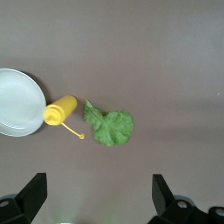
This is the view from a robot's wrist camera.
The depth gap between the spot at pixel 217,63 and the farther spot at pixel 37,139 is eight centimetres.
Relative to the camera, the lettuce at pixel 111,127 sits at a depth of fifty-three centimetres.
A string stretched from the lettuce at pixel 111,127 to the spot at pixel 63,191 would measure twenty-nine centimetres.
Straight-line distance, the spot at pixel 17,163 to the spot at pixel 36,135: thirteen centimetres.
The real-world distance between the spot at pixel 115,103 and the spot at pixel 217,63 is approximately thirty centimetres.
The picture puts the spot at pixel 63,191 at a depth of sixty-one centimetres.
